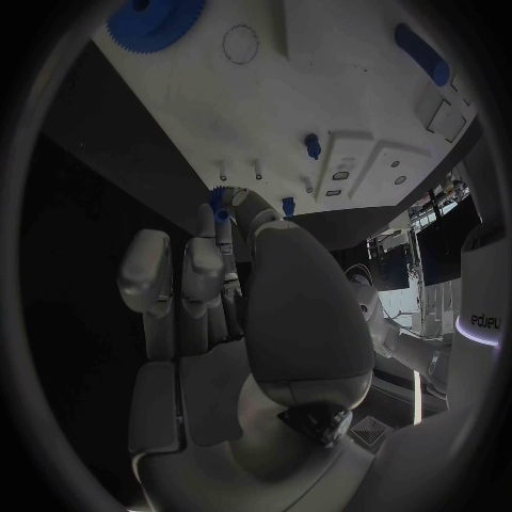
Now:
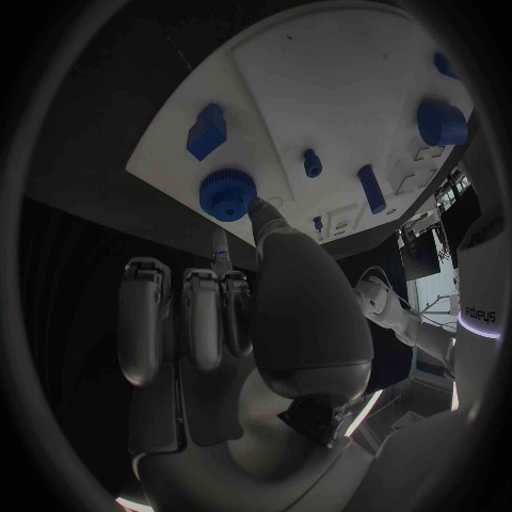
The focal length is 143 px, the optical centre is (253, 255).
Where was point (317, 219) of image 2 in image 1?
[312, 138]
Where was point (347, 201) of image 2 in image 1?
[361, 119]
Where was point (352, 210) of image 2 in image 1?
[365, 141]
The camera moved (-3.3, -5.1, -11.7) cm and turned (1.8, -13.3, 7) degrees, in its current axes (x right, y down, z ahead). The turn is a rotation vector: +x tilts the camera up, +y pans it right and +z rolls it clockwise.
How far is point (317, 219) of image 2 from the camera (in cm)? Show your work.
Same point in image 1: (312, 138)
Lens distortion: too large to triangulate
Depth by eye ≈ 22.4 cm
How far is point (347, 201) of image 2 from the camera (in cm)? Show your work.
Same point in image 1: (361, 119)
Lens distortion: too large to triangulate
Depth by eye ≈ 18.7 cm
